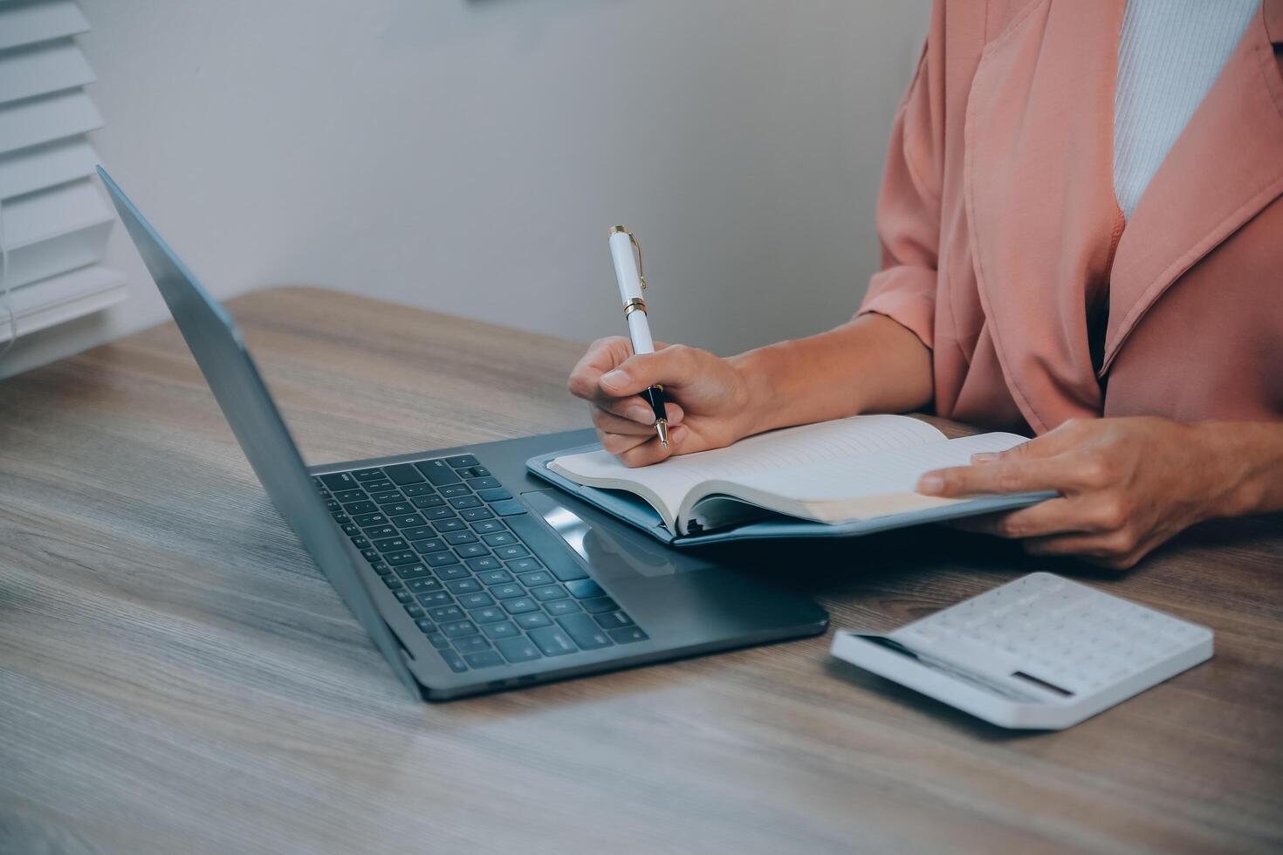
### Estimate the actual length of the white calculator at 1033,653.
Along its longest axis, the white calculator at 1033,653 measures 6.3 inches.

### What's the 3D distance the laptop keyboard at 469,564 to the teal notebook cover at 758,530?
The laptop keyboard at 469,564 and the teal notebook cover at 758,530 are 5.5 inches apart.

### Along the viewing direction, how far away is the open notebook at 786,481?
From the viewpoint of this photo, the open notebook at 786,481 is 33.9 inches away.

